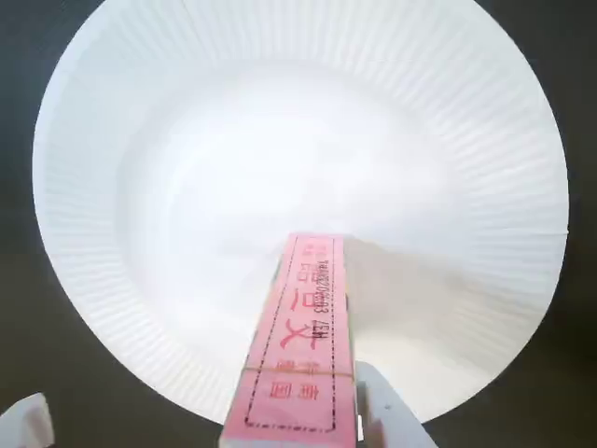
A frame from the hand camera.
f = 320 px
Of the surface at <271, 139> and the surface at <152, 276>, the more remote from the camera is the surface at <152, 276>.
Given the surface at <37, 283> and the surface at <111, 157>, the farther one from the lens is the surface at <37, 283>.
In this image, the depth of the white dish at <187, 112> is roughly 10.7 centimeters.
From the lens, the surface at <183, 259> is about 12.7 centimeters away.
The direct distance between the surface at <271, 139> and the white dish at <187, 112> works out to 2.9 centimeters.
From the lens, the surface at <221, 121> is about 10.7 centimeters away.
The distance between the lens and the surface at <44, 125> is 10.7 centimeters.
